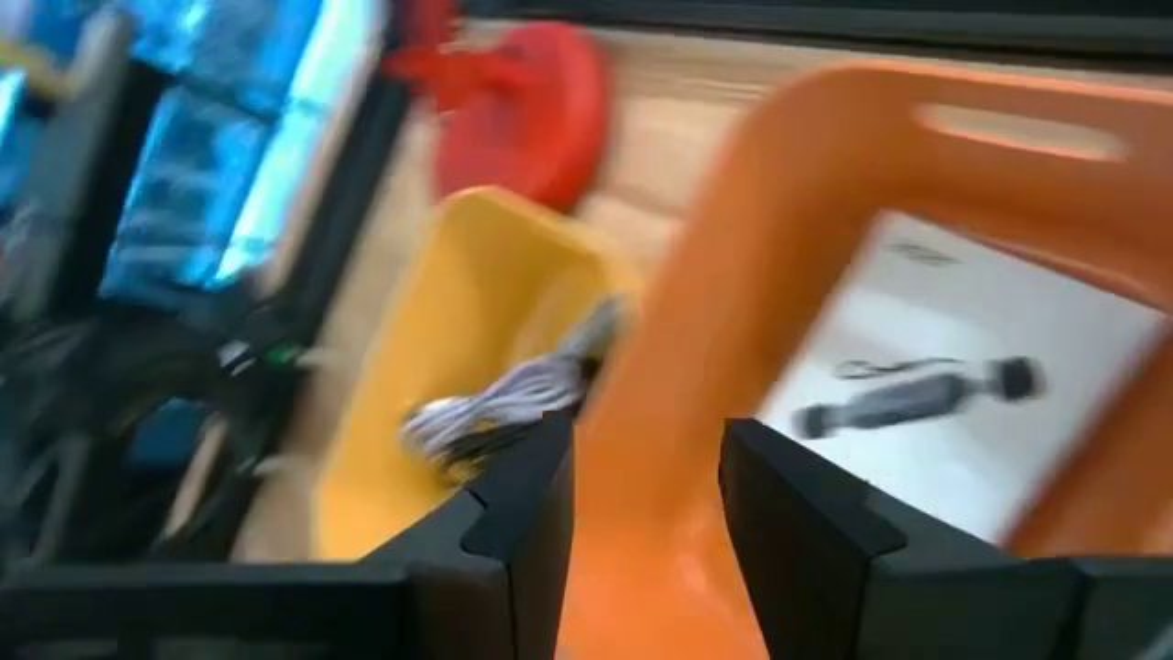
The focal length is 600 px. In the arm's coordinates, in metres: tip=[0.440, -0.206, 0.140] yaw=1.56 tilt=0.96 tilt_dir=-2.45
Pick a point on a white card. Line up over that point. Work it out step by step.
White card: at (1012, 347)
Where the gripper would land: (886, 474)
Offset right in the image ≈ 0.043 m
Offset up in the image ≈ 0.037 m
Image right, in the arm's axes = (cos(yaw), sin(yaw)) = (cos(1.56), sin(1.56)) = (0.011, 1.000)
Image up, in the arm's axes = (-sin(yaw), cos(yaw)) = (-1.000, 0.011)
Move = offset right × image right + offset up × image up = 0.043 × (0.011, 1.000) + 0.037 × (-1.000, 0.011) = (-0.037, 0.043) m
New position = tip + move = (0.440, -0.206) + (-0.037, 0.043) = (0.403, -0.163) m
Length of the move = √((-0.037)² + 0.043²) = 0.057 m
Already lined up (within 0.02 m)? 0.057 ≥ 0.02, so no
